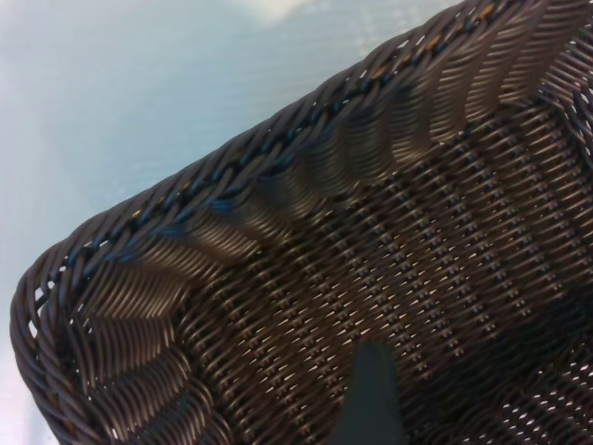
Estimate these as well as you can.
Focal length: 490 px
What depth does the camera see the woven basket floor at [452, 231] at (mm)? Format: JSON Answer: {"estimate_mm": 290}
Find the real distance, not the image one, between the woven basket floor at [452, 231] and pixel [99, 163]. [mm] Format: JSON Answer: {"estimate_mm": 211}
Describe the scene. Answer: A dark brown woven basket with a braided rim fills most of the view, seen from above at an angle. It sits on a pale, bluish-white surface, and the part of its inside that shows looks empty. A blurry dark shape pokes in at the bottom edge, probably part of the gripper.
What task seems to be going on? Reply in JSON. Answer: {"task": "unclear; possibly reaching into or over a container to place or pick up something", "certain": false}
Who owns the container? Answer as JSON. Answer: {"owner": null, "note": "can't tell from the photo"}
